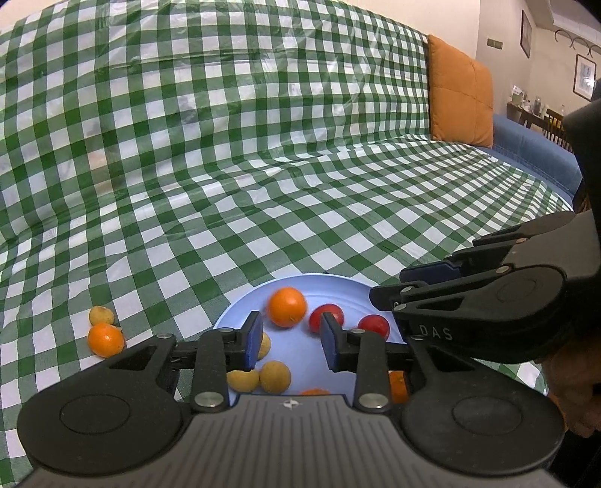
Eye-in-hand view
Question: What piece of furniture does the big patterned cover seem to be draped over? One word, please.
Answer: Sofa

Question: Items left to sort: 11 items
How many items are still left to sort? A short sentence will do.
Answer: There are 11 items left to sort.

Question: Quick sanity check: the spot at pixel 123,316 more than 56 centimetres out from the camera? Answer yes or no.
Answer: No

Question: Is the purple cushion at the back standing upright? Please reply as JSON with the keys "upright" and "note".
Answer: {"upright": true, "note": "The cushion is orange, not purple."}

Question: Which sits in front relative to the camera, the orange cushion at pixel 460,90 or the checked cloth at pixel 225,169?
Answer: The checked cloth

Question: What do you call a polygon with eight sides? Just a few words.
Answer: An octagon

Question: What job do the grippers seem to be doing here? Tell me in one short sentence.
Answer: They seem to be gathering small round fruit-like items onto a plate.

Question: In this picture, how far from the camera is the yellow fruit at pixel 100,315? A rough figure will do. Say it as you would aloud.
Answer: Twenty-four centimetres

